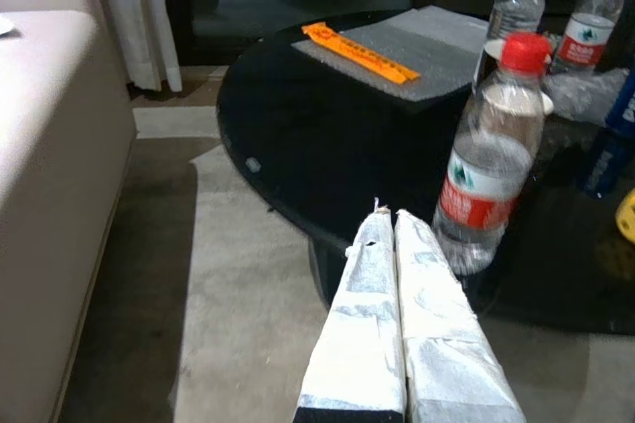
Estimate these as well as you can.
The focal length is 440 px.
Prompt: Estimate the distance between the camera and the lid seen at [527, 45].
(a) 0.495 metres
(b) 0.170 metres
(c) 0.290 metres
(d) 0.099 metres
Response: c

Prompt: How wide must the gripper open to fit around the lid seen at [527, 45]?
(a) 0.014 metres
(b) 0.007 metres
(c) 0.029 metres
(d) 0.003 metres
Response: c

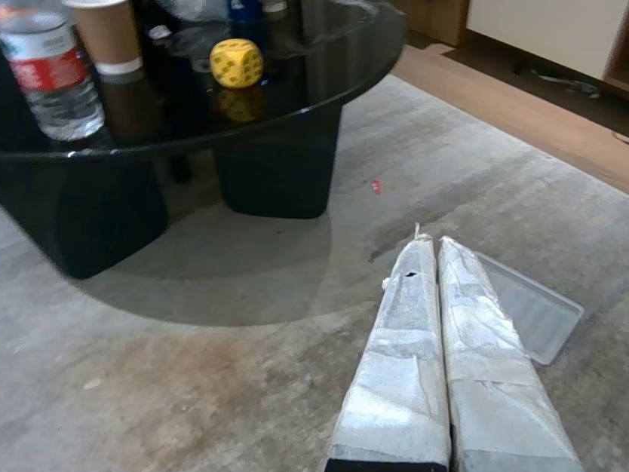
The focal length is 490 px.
Prompt: Estimate the distance between the camera and the yellow die seen at [234, 55].
(a) 2.451 metres
(b) 0.652 metres
(c) 4.750 metres
(d) 1.265 metres
Response: b

Prompt: How wide must the gripper open to fit around the yellow die seen at [234, 55]?
(a) 0.016 metres
(b) 0.070 metres
(c) 0.033 metres
(d) 0.008 metres
Response: b

